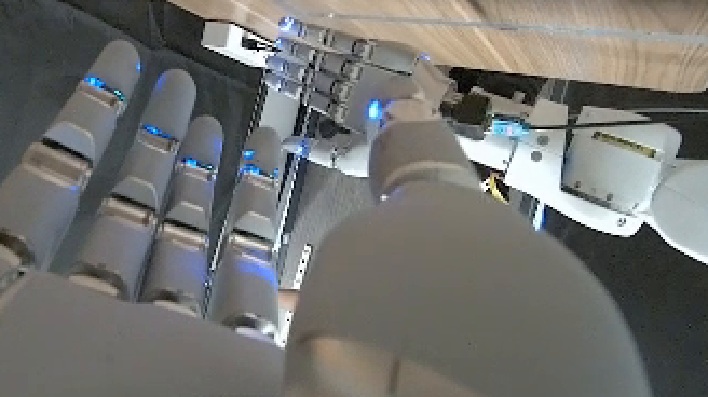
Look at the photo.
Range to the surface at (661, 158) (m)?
0.405 meters.
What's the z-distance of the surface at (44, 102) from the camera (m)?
0.688 meters.
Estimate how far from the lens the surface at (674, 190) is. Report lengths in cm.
40.3 centimeters.
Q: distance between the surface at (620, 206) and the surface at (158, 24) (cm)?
77.8 centimeters.
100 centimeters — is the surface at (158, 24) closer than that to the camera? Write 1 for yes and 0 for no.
1
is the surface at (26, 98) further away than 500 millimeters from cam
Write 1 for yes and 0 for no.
1
